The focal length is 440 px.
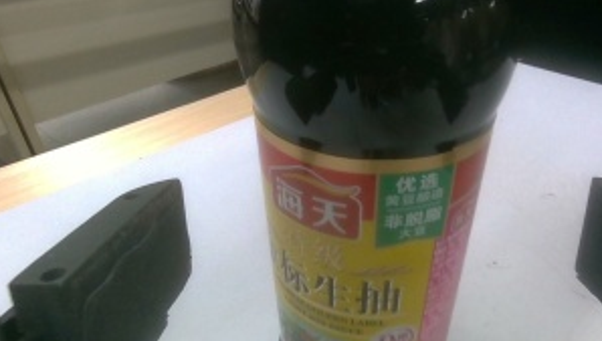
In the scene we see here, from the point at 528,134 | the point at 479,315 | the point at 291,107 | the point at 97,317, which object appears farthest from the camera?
the point at 528,134

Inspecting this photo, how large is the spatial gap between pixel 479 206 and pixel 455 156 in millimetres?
208

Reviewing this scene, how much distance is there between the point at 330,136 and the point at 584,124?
37.3 cm

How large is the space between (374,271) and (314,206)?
0.02m

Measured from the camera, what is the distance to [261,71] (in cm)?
9.0

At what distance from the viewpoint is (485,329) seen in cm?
20.2

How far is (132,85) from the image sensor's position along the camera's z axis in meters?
1.51

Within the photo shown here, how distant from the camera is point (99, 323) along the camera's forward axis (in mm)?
68

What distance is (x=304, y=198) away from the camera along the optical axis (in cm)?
10.1

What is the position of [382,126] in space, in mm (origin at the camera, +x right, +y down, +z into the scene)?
(16, -9, 83)

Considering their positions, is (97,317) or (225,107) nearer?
(97,317)

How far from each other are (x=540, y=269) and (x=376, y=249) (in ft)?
0.58

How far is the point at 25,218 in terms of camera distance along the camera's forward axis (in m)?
0.29

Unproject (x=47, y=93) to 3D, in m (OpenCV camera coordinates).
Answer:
(-0.738, -0.225, 1.337)

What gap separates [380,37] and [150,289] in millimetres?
62

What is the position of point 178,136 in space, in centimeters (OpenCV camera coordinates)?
(-10.9, -3.1, 40.6)

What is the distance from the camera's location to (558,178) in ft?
0.98

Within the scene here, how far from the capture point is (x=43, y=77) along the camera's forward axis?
1311 mm

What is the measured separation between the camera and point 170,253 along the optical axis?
3.55 inches

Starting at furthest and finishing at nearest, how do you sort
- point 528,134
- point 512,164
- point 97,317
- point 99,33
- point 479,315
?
point 99,33 → point 528,134 → point 512,164 → point 479,315 → point 97,317

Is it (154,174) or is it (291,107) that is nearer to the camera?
(291,107)

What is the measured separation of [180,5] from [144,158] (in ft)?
4.32
